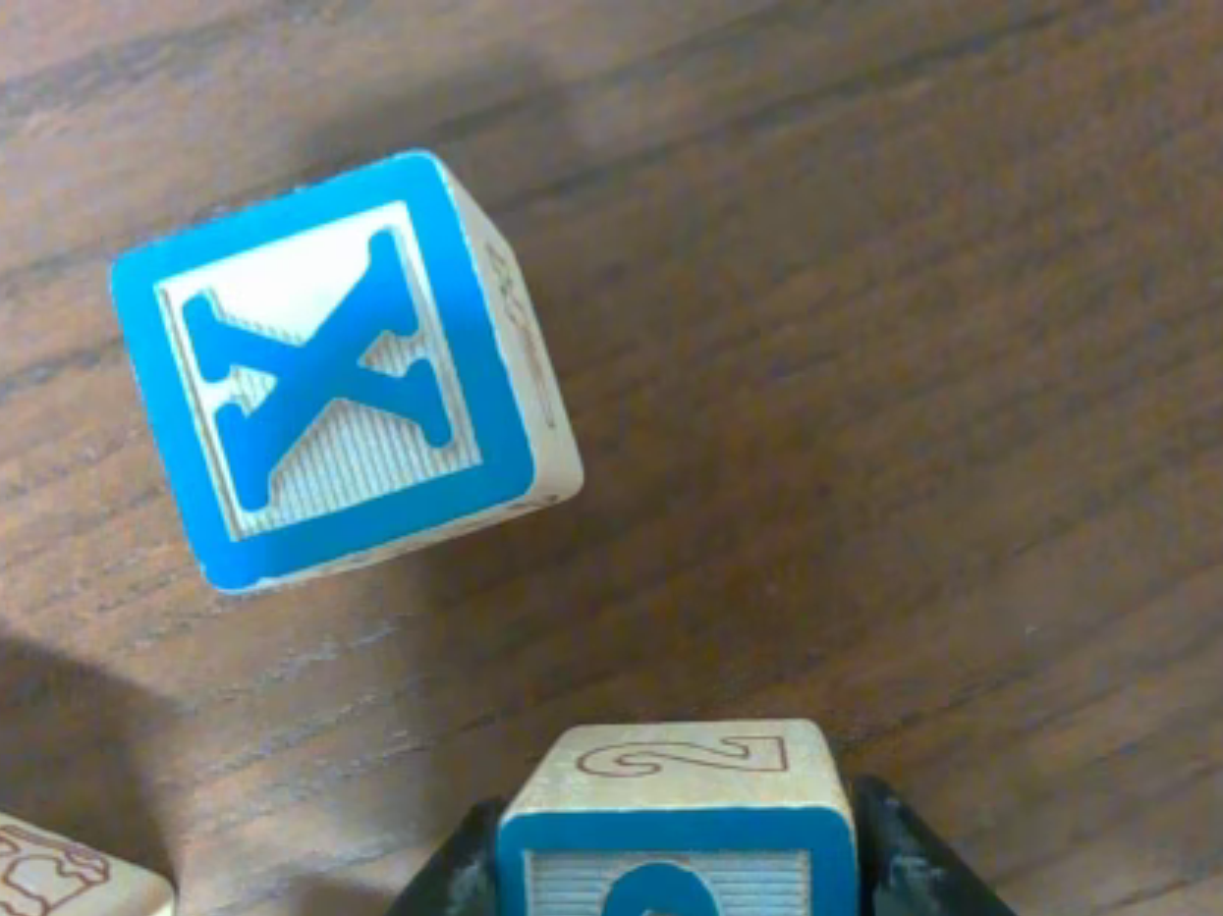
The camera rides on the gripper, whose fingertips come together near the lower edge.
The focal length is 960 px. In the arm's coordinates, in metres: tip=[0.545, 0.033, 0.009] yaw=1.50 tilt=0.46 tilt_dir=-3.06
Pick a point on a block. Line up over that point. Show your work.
Block: at (328, 313)
Spot straight below the gripper: (655, 877)
Error right in the picture: about -0.026 m
Error up in the picture: about 0.052 m
Picture right, in the arm's axes = (cos(yaw), sin(yaw)) = (cos(1.50), sin(1.50)) = (0.071, 0.997)
Picture up, in the arm's axes = (-sin(yaw), cos(yaw)) = (-0.997, 0.071)
Move = error right * picture right + error up * picture up = -0.026 * (0.071, 0.997) + 0.052 * (-0.997, 0.071) = (-0.054, -0.022) m
Goal = tip + move = (0.545, 0.033) + (-0.054, -0.022) = (0.491, 0.011) m
Length of the move = sqrt((-0.054)^2 + (-0.022)^2) = 0.058 m
Lined up before moving (within 0.02 m)? 0.058 >= 0.02, so no
